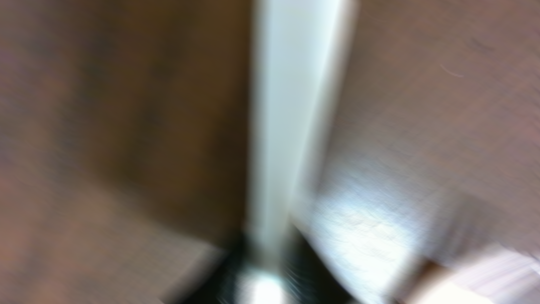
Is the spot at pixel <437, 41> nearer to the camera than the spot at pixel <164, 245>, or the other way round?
the spot at pixel <437, 41>
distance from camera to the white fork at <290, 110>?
roughly 0.081 meters
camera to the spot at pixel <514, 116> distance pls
roughly 0.079 meters
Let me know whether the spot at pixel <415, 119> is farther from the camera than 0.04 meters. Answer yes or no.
yes
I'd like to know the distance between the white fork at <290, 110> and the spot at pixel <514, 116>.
roughly 0.066 meters
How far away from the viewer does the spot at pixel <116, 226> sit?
roughly 0.096 meters
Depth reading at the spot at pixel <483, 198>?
roughly 0.088 meters
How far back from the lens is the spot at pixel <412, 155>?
roughly 0.084 meters
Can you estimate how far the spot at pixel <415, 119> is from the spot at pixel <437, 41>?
roughly 0.022 meters
